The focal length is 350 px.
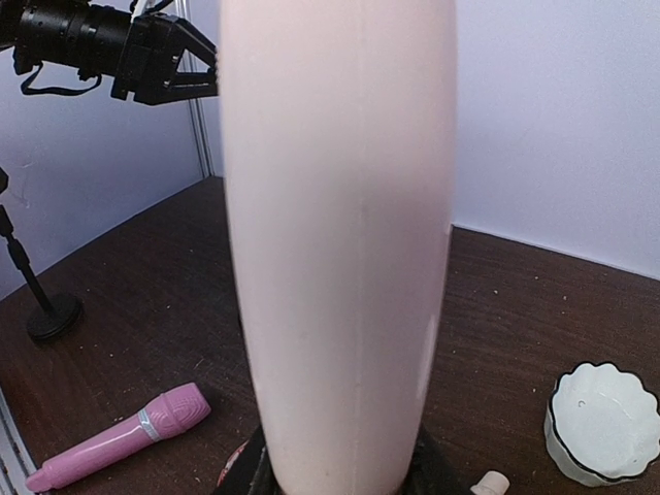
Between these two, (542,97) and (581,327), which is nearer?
(581,327)

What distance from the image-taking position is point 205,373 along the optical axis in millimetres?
369

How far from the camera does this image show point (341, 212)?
0.129 ft

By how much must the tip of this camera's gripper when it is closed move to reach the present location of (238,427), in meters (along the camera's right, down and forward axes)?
(-0.099, 0.129, 0.219)

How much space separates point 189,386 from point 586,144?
2.158ft

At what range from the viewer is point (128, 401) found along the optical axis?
0.328 metres

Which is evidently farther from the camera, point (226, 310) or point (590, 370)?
point (226, 310)

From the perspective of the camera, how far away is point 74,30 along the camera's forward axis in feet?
0.596

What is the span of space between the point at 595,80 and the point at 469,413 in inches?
20.47

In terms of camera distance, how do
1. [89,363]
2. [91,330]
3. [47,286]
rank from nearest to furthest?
[89,363], [91,330], [47,286]

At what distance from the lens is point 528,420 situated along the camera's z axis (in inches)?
11.45

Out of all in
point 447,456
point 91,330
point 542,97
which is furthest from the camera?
point 542,97

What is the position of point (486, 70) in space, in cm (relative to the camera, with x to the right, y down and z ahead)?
(25.2, -29.2, 49.9)

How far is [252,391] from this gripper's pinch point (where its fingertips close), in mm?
294

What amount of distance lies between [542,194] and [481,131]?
0.157m

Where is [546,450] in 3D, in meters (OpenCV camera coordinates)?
(0.206, 0.200, 0.258)

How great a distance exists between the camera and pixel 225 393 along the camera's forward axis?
34.7 centimetres

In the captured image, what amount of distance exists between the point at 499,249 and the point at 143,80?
0.563m

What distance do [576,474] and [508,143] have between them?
0.506 meters

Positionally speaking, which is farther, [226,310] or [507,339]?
[226,310]

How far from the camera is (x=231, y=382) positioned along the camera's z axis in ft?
1.184

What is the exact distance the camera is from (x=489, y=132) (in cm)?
54.7

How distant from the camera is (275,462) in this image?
0.063m

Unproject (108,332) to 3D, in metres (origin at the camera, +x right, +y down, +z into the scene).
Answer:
(-0.327, 0.126, 0.421)

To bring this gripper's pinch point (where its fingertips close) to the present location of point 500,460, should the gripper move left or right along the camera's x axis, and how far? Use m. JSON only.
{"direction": "right", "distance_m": 0.153}

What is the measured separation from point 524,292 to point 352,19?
20.33 inches

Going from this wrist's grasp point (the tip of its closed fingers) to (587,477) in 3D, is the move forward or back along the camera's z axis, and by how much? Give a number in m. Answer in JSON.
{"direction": "forward", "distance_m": 0.111}
